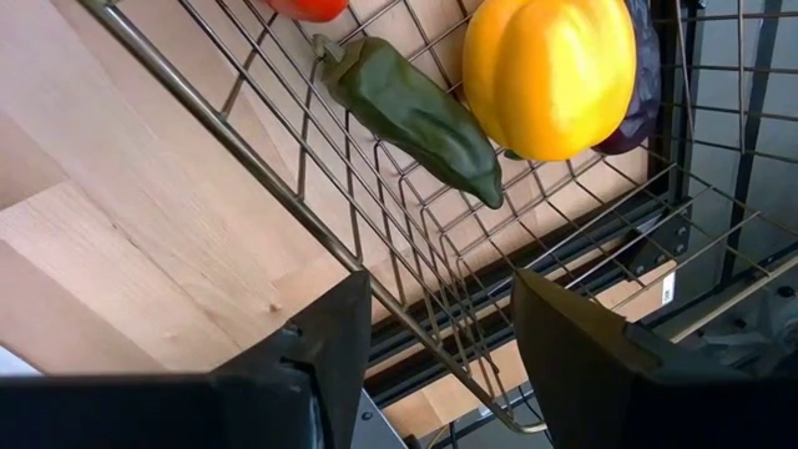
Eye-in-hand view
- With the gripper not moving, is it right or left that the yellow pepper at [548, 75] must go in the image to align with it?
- left
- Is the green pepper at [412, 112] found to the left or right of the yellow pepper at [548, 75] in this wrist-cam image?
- left
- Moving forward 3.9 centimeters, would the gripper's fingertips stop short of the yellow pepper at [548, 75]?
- yes
